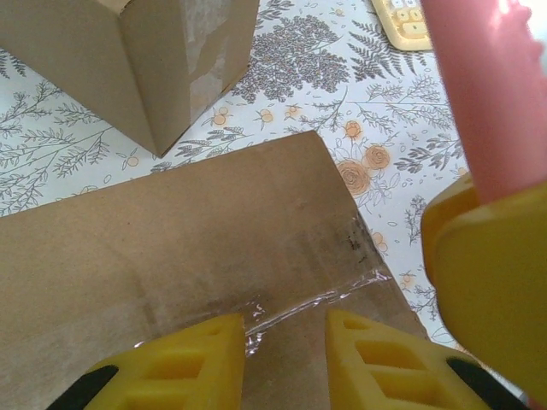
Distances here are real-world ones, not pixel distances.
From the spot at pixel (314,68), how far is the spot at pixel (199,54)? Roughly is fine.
17 centimeters
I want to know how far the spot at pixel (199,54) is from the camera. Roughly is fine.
24 centimeters
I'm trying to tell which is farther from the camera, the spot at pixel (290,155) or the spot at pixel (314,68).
the spot at pixel (314,68)
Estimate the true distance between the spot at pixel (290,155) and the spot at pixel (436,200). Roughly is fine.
9 centimeters
